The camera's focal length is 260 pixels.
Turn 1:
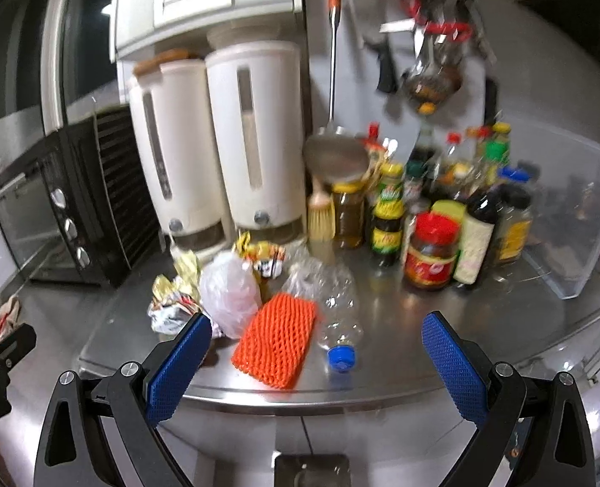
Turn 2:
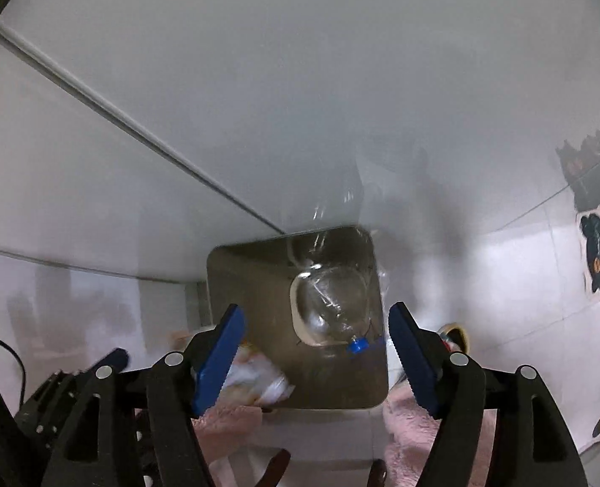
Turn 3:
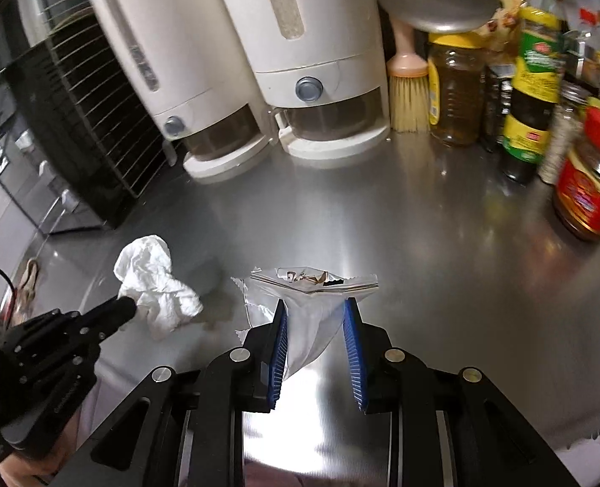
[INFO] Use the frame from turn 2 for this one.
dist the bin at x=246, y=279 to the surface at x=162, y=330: 390 mm
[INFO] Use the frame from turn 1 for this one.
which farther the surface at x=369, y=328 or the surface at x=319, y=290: The surface at x=319, y=290
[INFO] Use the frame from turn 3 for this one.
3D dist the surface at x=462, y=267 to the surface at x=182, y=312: 212 mm
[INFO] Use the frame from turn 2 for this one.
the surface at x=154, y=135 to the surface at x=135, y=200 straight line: 79 mm
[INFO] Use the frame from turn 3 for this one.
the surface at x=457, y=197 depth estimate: 213 mm
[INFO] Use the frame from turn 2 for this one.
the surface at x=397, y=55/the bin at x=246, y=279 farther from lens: The bin at x=246, y=279
